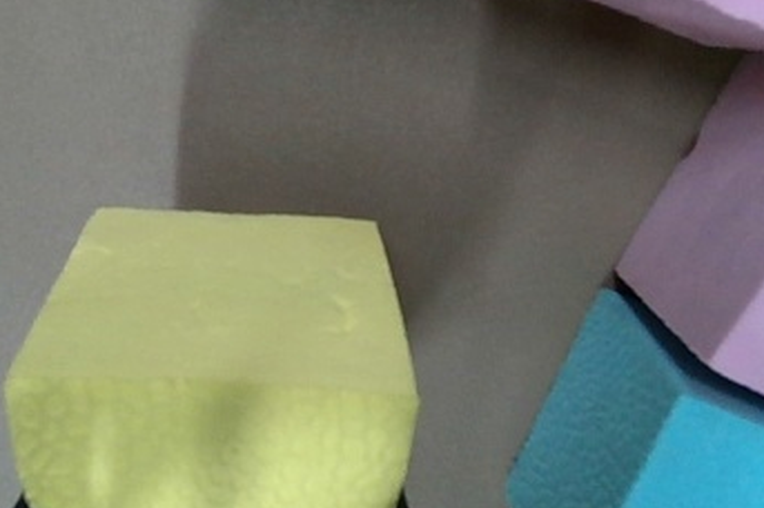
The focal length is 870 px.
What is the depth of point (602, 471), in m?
0.17
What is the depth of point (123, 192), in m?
0.21
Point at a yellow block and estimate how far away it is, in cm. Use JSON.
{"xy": [212, 399], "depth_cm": 12.7}
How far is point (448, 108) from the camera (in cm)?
20.0
